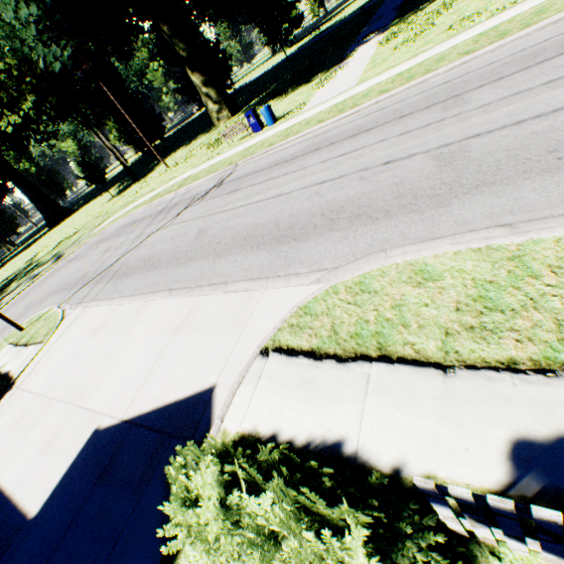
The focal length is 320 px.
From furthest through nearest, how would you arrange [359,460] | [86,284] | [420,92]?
[86,284]
[420,92]
[359,460]

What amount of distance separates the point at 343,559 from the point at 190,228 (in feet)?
38.0

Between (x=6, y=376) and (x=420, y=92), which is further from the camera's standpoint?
(x=6, y=376)

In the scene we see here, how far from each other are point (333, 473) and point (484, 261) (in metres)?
3.34

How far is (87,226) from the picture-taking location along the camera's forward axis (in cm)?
2817

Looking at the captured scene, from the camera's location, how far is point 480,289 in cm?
413

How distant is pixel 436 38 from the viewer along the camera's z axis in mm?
13716

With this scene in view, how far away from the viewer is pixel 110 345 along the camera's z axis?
28.1 feet

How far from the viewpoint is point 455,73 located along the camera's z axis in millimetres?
9897

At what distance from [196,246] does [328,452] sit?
27.9 ft

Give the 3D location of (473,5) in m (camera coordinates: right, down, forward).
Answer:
(8.53, -12.37, 14.40)

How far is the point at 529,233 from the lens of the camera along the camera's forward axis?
434 cm

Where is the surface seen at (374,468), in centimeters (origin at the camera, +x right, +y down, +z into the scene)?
(95, 191, 329)

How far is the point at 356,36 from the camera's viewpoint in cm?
2617

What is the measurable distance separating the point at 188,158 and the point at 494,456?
2850 cm

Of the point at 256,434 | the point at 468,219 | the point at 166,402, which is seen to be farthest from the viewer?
the point at 166,402

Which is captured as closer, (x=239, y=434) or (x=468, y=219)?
(x=239, y=434)

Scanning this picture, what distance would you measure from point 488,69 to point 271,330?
955 centimetres

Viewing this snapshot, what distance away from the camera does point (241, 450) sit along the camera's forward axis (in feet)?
13.4

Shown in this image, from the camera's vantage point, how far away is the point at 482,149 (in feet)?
21.0

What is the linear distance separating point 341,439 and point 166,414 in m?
3.37

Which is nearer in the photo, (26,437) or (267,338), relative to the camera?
(267,338)

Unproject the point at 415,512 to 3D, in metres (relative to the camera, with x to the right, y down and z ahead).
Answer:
(1.16, 2.02, 2.82)
